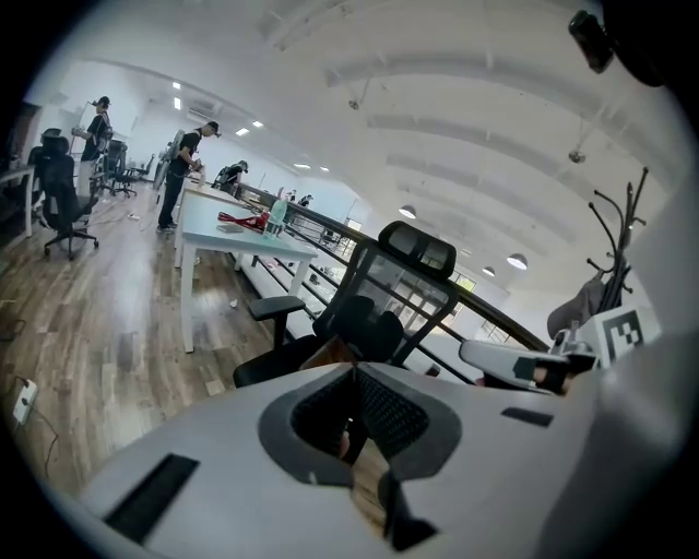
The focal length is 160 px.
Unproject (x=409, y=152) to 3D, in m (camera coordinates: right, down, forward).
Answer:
(1.420, -3.138, 3.312)

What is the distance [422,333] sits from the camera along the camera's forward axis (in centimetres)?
63.4

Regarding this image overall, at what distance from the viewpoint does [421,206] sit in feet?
15.178

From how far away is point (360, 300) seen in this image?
0.736 m

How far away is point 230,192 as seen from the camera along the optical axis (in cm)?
266.0

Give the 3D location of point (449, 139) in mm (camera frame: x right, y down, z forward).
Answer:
(1907, -2739, 2319)

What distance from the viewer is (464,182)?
3.160 m

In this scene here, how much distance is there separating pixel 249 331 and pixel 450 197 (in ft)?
16.985

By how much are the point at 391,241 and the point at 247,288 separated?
5.243ft

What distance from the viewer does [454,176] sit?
3178 mm

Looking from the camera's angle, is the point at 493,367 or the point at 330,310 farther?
the point at 330,310

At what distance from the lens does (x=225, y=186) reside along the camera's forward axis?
102.34 inches

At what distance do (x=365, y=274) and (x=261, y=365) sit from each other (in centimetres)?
56.5

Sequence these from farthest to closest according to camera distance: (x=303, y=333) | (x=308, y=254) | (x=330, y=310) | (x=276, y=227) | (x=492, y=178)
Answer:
1. (x=492, y=178)
2. (x=303, y=333)
3. (x=308, y=254)
4. (x=276, y=227)
5. (x=330, y=310)

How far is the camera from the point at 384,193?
5.202 metres

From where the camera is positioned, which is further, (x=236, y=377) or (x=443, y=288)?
(x=443, y=288)

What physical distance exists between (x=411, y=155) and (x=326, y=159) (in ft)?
6.881

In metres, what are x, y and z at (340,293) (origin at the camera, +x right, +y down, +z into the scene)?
(-0.050, 0.061, 0.765)

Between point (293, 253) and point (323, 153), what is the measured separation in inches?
134.43

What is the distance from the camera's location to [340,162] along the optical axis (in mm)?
3487

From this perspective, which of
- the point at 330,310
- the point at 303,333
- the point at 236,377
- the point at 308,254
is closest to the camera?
the point at 236,377

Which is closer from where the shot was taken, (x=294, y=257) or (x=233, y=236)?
(x=233, y=236)

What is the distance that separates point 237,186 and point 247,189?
0.438 m
